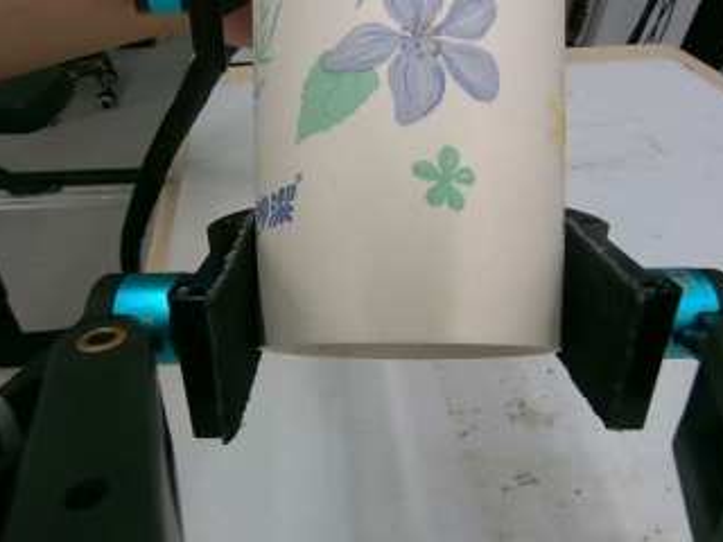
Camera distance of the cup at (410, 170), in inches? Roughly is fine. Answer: 3in
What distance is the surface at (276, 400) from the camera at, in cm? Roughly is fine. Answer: 23cm
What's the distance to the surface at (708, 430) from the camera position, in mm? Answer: 70mm
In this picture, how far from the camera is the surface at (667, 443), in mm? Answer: 215mm
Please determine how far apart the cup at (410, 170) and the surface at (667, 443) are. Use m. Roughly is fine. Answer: 0.21m
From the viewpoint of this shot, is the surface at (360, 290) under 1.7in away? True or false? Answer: False
